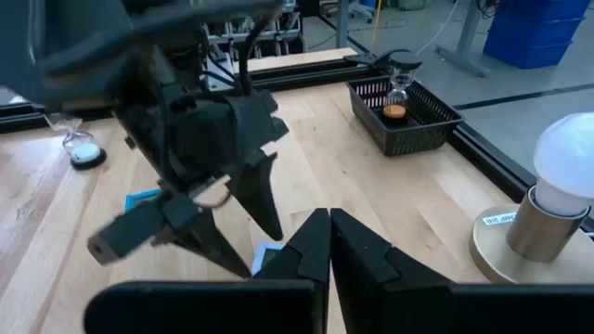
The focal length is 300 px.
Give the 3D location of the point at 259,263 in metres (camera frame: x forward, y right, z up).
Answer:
(0.294, -0.038, -0.094)

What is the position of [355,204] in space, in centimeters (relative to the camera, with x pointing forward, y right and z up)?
(35.5, 6.7, -4.3)

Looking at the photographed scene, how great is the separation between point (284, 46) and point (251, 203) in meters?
1.958

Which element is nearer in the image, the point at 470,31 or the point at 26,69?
the point at 26,69

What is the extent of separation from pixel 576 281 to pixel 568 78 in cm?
306.1

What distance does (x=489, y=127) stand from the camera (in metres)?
1.944

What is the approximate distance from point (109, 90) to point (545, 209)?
0.310 meters

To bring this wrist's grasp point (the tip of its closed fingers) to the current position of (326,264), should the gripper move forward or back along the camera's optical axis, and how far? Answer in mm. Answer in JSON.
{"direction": "back", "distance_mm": 44}

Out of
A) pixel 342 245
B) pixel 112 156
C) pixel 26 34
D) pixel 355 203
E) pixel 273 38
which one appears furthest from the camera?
pixel 273 38

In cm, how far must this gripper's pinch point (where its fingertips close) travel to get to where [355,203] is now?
25.3

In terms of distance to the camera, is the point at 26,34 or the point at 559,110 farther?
the point at 559,110

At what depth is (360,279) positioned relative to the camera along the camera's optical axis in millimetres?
68

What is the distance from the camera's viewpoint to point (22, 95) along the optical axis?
0.434 ft

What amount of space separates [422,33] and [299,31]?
187.9cm

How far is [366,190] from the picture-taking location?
0.370 metres

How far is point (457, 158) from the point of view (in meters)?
0.413

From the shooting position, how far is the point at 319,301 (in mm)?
35

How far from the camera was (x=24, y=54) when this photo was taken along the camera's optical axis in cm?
13.1

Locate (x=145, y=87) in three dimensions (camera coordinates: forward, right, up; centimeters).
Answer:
(18.7, -9.6, 5.0)

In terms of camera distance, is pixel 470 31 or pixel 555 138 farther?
pixel 470 31

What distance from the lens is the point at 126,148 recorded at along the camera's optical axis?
45.4cm

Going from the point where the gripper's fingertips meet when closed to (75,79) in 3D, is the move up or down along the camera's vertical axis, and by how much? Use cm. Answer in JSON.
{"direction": "up", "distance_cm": 5.9}

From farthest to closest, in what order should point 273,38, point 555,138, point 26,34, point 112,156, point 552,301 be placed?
point 273,38
point 112,156
point 555,138
point 26,34
point 552,301

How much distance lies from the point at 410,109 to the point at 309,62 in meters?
0.262

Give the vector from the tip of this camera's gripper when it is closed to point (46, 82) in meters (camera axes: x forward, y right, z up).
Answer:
(0.025, -0.123, 0.057)

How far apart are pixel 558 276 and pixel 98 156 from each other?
54.6cm

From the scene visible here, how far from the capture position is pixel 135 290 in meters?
0.035
